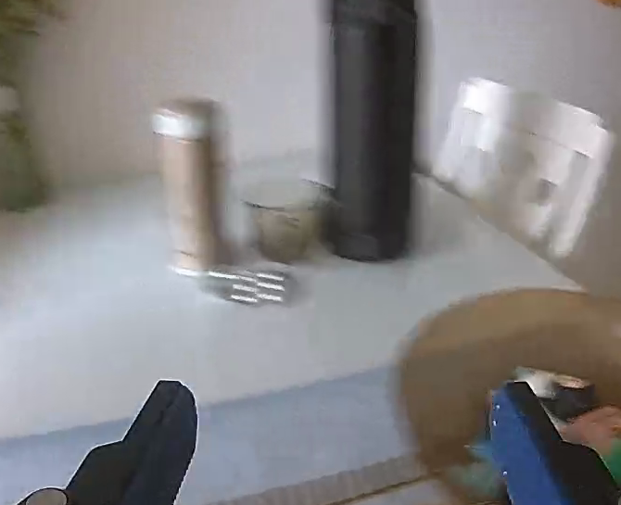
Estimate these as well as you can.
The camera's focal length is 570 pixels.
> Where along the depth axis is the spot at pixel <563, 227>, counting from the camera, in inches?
30.1
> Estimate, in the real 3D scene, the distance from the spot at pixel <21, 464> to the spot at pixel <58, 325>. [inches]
8.0
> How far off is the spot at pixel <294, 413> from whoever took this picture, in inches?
17.5
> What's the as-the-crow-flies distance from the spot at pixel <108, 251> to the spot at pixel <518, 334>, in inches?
20.5
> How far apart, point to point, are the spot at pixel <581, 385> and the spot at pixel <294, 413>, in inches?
9.0
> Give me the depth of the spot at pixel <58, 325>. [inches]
22.1
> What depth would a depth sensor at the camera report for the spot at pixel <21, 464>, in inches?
15.0
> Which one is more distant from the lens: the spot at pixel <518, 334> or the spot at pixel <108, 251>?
spot at pixel <108, 251>
